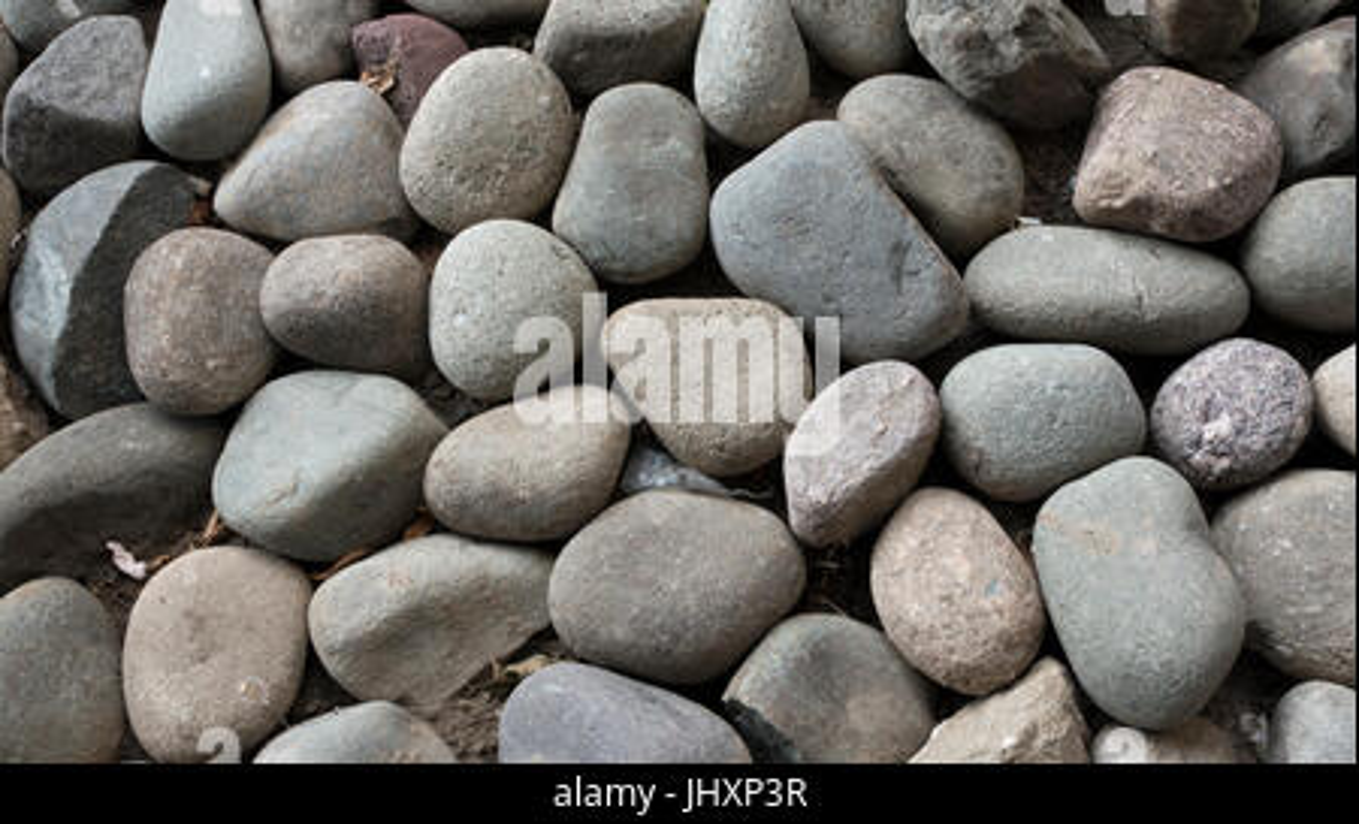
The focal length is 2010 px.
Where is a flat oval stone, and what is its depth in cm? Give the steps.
Position in the image: (1106, 291)
Opposite edges: (964, 279), (1248, 306)
Apparent size = sqrt((1248 - 964)^2 + (306 - 279)^2) = 285 px
Actual size: about 13.5 cm
Depth = focal length * actual size / apparent size = 2010 * 13.5 / 285 = 95.2 cm
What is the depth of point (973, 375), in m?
0.95
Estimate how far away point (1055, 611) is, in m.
0.91
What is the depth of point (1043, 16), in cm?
94.9
